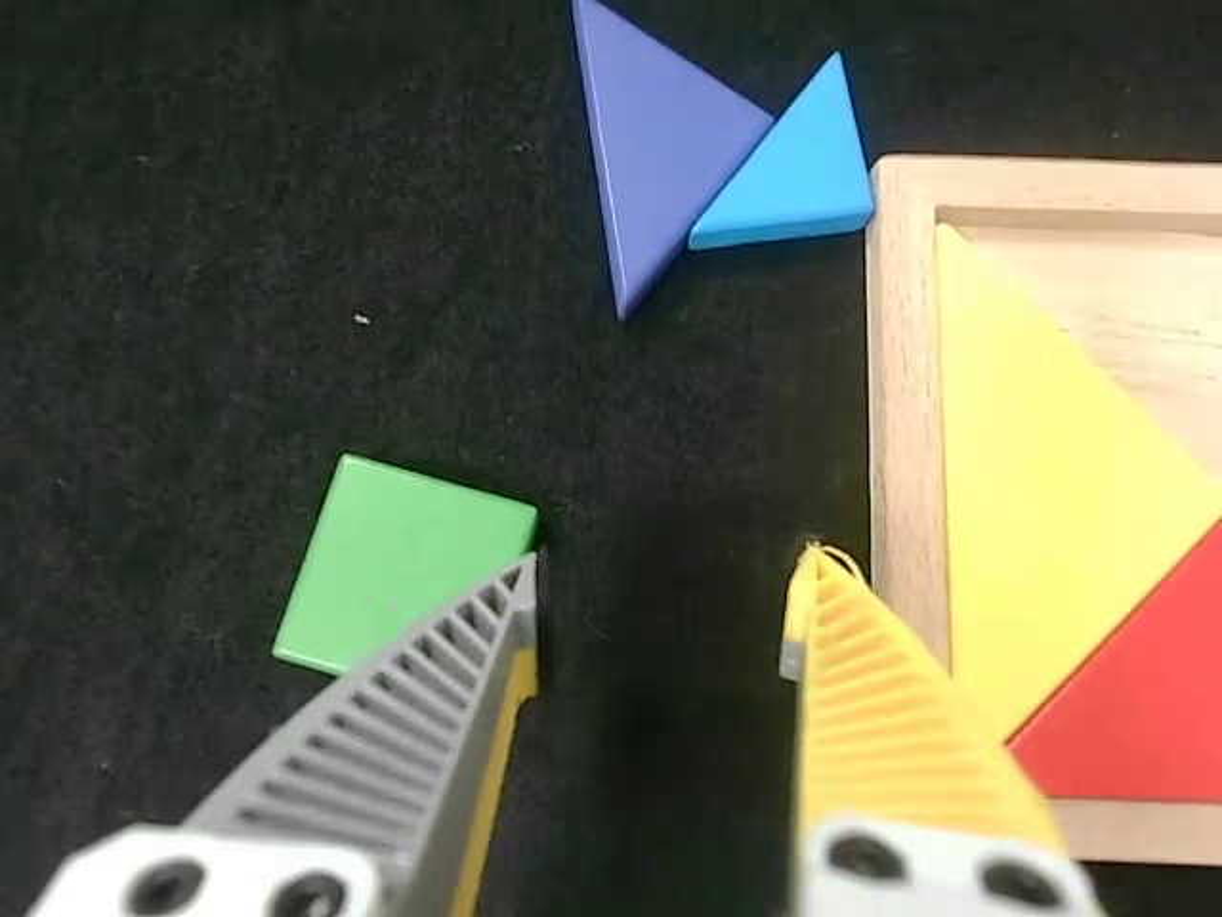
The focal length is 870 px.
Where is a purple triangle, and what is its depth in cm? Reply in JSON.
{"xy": [659, 144], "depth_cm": 16.2}
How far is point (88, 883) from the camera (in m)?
0.069
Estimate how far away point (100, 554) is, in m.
0.154
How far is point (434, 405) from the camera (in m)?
0.160
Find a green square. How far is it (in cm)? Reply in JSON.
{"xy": [405, 562], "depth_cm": 14.5}
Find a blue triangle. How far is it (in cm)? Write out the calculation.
Position in the image: (793, 163)
Edges: (758, 146), (861, 229)
Span in the image = sqrt((861 - 758)^2 + (229 - 146)^2) = 132 px
Actual span: about 2.5 cm
Depth = focal length * actual span / span in the image = 870 * 2.5 / 132 = 16.5 cm
